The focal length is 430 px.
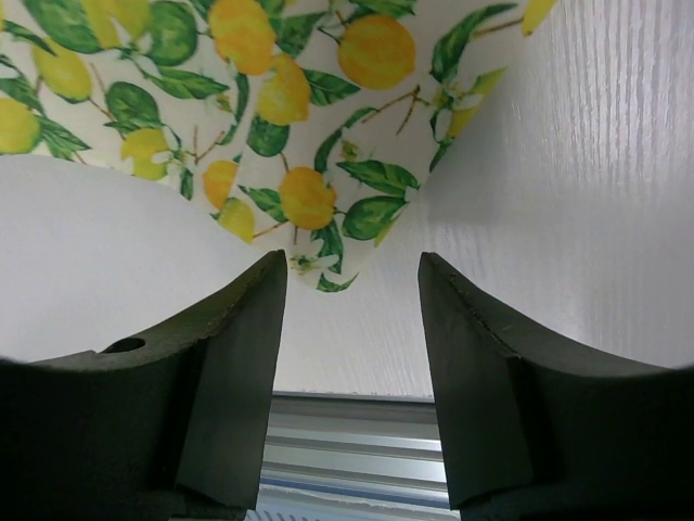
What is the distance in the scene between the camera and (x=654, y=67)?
11.9 centimetres

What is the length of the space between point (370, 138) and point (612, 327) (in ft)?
0.372

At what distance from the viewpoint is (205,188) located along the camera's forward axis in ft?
0.581

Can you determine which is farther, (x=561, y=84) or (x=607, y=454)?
(x=561, y=84)

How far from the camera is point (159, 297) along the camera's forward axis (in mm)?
215

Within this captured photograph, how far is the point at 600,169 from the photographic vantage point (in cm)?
13.5

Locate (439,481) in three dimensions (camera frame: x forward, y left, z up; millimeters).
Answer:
(235, -55, -124)

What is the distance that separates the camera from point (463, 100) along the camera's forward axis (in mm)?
136

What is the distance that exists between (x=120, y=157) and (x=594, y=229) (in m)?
0.185

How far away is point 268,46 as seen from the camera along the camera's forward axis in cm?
14.0

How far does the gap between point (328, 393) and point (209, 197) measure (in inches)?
4.59

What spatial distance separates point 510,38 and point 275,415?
0.734ft

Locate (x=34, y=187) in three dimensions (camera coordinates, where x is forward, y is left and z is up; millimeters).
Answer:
(208, 148, 34)

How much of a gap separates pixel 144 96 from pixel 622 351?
205 mm

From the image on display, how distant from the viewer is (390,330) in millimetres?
185

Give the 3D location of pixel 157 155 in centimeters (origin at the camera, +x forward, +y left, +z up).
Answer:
(17.5, 7.5, 4.2)

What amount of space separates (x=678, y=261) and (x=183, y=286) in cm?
20.1

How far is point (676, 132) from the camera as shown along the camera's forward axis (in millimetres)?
125

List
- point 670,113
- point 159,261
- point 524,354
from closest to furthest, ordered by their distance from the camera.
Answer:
point 524,354 → point 670,113 → point 159,261

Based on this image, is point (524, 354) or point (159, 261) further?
point (159, 261)

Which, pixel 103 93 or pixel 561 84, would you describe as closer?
pixel 561 84

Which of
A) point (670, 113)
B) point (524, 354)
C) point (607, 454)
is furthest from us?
point (670, 113)

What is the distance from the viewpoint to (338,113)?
147 millimetres
